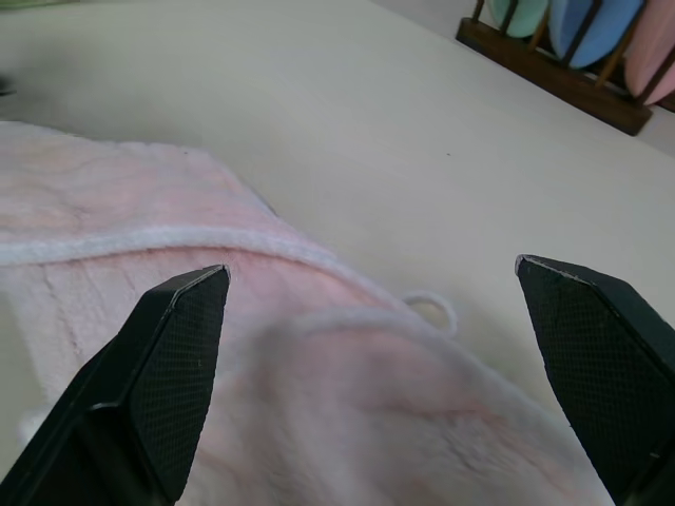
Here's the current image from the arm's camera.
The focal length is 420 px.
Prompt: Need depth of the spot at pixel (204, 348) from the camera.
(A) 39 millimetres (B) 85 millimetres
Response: B

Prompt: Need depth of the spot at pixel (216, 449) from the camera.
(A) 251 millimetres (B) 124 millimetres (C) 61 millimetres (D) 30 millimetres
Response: B

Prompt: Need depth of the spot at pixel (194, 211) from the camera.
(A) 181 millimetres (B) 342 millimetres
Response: A

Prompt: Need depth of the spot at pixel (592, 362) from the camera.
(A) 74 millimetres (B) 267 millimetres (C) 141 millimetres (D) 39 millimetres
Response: A

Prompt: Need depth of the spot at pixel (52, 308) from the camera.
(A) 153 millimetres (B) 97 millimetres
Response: A

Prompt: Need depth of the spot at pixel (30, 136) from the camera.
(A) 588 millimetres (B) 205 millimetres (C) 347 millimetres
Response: B

